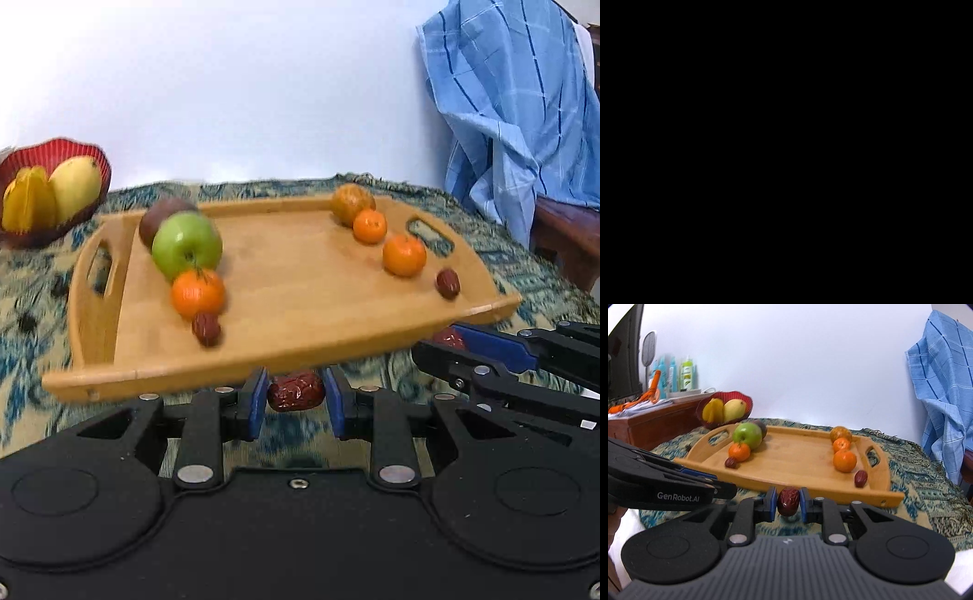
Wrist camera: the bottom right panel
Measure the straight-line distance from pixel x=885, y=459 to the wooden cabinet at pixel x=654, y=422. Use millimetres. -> 630
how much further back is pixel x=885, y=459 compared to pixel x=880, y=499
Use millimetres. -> 63
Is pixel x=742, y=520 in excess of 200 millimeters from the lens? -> no
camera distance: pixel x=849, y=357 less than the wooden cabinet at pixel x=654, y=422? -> no
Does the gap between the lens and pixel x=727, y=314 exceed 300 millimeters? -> yes
